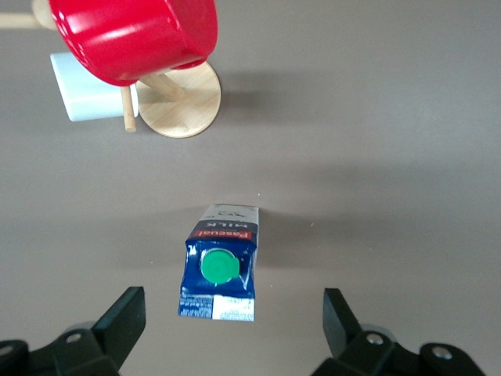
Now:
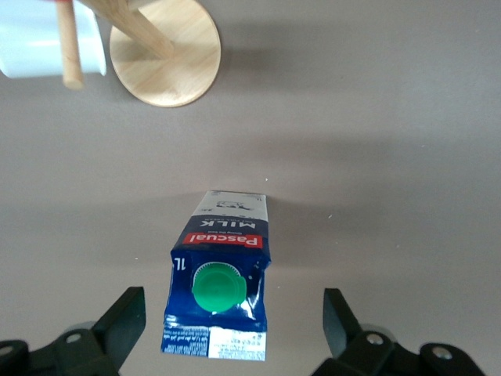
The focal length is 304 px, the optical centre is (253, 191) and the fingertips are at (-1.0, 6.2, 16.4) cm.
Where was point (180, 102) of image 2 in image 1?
[189, 133]
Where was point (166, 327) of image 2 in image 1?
[181, 296]
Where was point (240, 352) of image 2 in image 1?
[235, 314]
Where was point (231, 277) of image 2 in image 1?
[229, 258]
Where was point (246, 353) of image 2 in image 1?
[240, 315]
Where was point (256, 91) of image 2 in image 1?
[249, 124]
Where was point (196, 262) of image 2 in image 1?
[204, 249]
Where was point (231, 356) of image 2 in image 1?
[229, 317]
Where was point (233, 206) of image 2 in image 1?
[231, 214]
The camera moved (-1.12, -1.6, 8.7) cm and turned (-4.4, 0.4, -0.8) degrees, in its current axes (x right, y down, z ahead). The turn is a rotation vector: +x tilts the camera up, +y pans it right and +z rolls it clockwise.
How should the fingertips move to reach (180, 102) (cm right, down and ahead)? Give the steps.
Match in image 1: (189, 133)
Lens distortion: small
Corrected for the turn = (189, 133) rotated by (4.4, -0.4, 0.8) degrees = (187, 107)
Disparity in x = 187 - 180 = 7 px, too small to triangulate
Depth by eye ≈ 35.6 cm
Right of the camera = (x - centre x) * depth / focal length = (180 - 253) * 35.6 / 304 = -8.5 cm
Down from the camera = (y - centre y) * depth / focal length = (102 - 191) * 35.6 / 304 = -10.4 cm
From the fingertips = (right, down, depth) - fingertips = (-8.5, -10.4, 35.6) - (-1.0, 6.2, 16.4) = (-7.5, -16.6, 19.2) cm
Between the fingers? no
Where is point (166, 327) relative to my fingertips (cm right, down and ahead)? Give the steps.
Match in image 1: (181, 296)
Lens distortion: small
Corrected for the turn = (181, 296) rotated by (4.4, -0.4, 0.8) degrees = (179, 270)
Disparity in y = 270 - 327 = -57 px
Pixels from centre = 270 - 191 = 79 px
Depth = (focal length * move down - pixels from centre * move ahead) / disparity = (304 * (-1.6) - 79 * 8.7) / (-57) = (-486.4 - 687.3) / (-57) = -1173.7 / (-57) = 20.6 cm
Right of the camera = (x - centre x) * depth / focal length = (166 - 253) * 20.6 / 304 = -5.9 cm
Down from the camera = (y - centre y) * depth / focal length = (327 - 191) * 20.6 / 304 = 9.2 cm
From the fingertips = (right, down, depth) - fingertips = (-5.9, 9.2, 20.6) - (-1.0, 6.2, 16.4) = (-4.9, 3.0, 4.2) cm
Between the fingers? no
